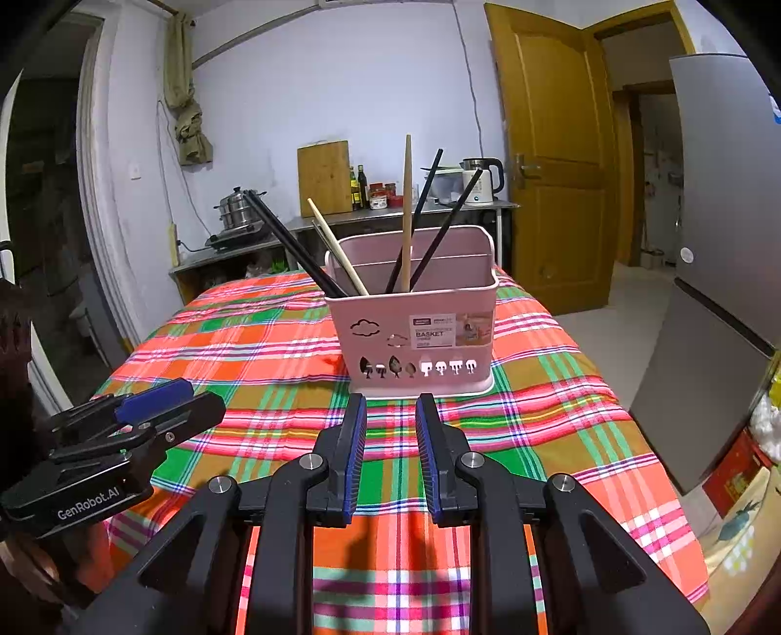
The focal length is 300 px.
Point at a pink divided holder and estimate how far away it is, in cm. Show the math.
Pixel: (429, 338)
Endpoints: (332, 318), (495, 308)
Size in pixels = √((495 − 332)² + (318 − 308)²) = 163 px
Physical size ≈ 13.6 cm
Distance from the camera = focal length × physical size ÷ size in pixels = 300 × 13.6 ÷ 163 = 25.0 cm
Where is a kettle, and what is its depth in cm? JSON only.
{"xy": [483, 190], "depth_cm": 125.7}
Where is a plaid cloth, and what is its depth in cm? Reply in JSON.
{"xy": [256, 342], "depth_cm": 41.7}
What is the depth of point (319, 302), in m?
0.51
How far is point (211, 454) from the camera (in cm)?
24.0
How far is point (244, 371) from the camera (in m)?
0.36
